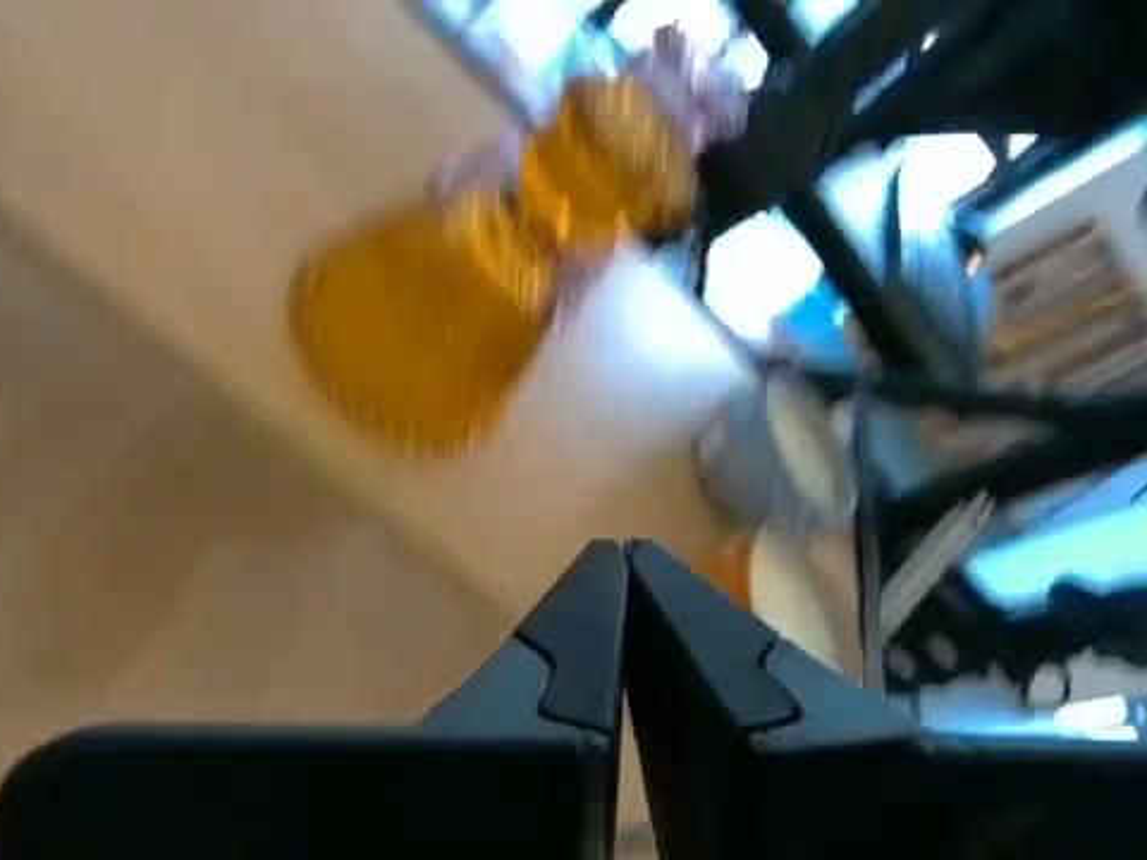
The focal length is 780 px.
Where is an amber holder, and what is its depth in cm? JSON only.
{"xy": [488, 263], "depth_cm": 18.8}
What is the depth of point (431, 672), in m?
0.35
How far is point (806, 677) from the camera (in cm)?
6.6
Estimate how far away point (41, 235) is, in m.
0.16
